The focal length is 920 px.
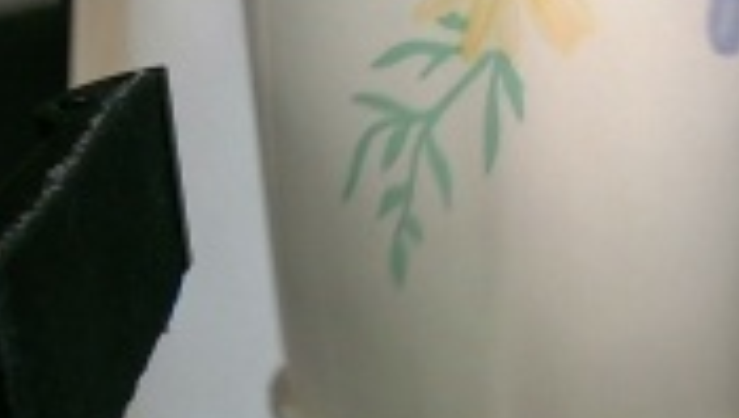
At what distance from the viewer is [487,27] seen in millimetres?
89

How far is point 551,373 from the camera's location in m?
0.09

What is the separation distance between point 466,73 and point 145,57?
0.16 meters

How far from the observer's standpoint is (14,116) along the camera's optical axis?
344mm

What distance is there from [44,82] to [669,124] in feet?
1.00

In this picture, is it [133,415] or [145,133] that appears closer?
[145,133]

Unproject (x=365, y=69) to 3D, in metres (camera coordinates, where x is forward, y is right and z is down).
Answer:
(0.094, 0.000, -0.014)

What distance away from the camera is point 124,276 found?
9.6cm

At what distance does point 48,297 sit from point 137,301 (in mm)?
20

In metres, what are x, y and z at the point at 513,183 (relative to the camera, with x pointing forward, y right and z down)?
(0.089, 0.014, -0.003)

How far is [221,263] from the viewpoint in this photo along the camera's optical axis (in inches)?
8.13

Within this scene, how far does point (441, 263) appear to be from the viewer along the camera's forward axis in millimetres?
93

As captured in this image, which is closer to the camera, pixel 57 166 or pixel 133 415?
pixel 57 166

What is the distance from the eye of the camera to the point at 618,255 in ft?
0.30

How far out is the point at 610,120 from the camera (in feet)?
0.28

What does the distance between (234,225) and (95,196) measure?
12.1 centimetres

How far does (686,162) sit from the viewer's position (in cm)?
9.2

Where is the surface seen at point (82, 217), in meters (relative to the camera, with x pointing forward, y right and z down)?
(0.086, -0.026, 0.001)
